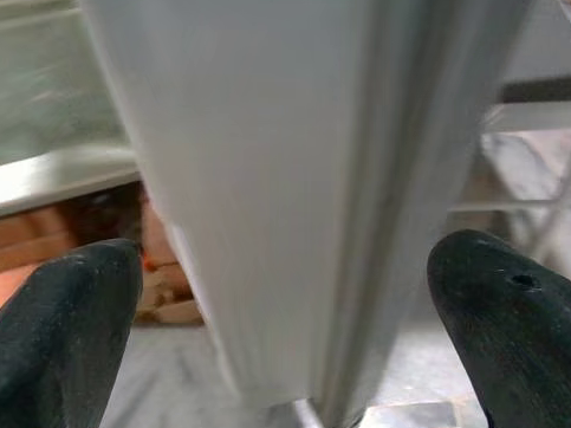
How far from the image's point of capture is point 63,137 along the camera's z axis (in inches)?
32.07

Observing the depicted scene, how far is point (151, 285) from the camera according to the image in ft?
2.821

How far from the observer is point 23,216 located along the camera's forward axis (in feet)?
2.626

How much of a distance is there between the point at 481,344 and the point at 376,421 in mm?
748

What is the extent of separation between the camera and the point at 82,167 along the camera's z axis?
79.9cm

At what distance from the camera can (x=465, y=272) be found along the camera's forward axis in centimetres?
8.9

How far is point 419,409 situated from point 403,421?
0.108ft

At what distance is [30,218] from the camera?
80.6 centimetres

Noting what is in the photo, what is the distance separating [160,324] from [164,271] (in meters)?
0.130

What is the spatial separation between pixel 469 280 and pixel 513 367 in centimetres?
1.7

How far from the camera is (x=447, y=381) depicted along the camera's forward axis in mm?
792

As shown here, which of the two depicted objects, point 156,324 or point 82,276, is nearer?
point 82,276

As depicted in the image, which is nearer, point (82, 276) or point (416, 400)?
point (82, 276)

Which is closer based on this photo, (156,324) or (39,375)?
(39,375)

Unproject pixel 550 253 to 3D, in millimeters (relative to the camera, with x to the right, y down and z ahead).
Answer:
(510, 77, 936)

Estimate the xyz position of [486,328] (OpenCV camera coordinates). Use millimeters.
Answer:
(34, 19, 81)

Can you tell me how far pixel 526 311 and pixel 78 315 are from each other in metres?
0.066

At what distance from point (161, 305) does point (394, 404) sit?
1.412 ft

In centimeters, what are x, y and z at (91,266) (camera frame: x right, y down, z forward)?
(-3.2, 0.9, 7.7)

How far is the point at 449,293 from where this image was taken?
3.68 inches

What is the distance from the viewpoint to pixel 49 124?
792 mm
